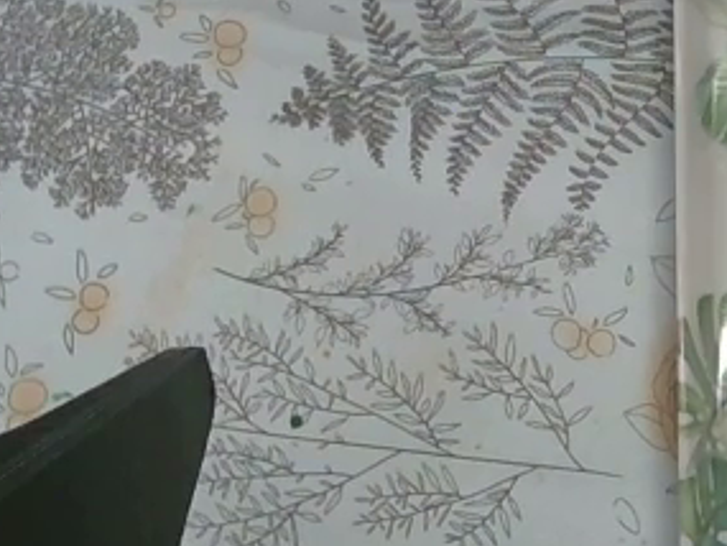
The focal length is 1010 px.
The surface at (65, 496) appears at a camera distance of 0.107 meters.
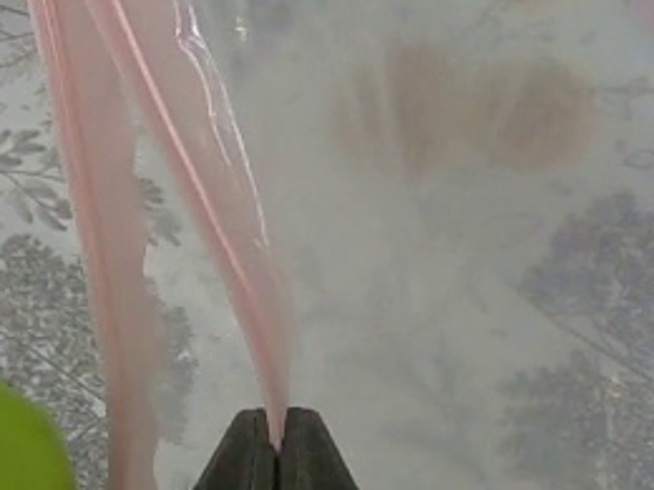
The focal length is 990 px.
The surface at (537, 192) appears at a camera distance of 0.267 meters.
